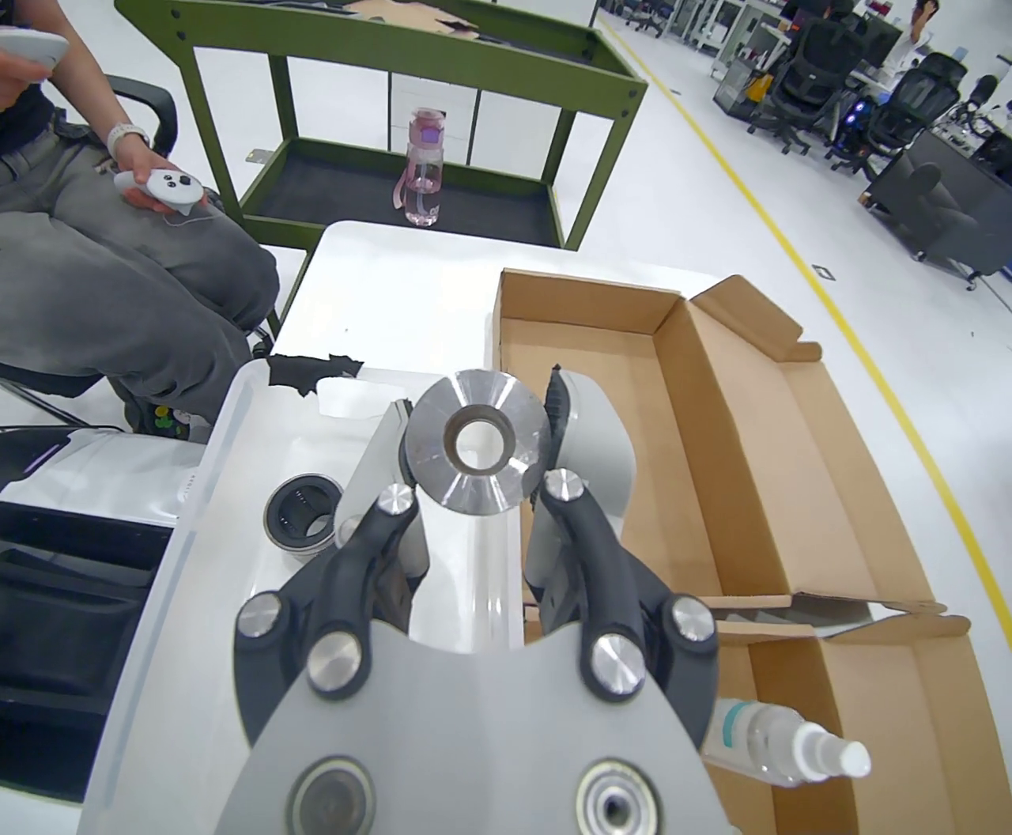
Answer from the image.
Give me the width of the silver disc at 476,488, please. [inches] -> About 1.6 inches.
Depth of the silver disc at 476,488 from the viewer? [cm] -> About 10.5 centimetres.
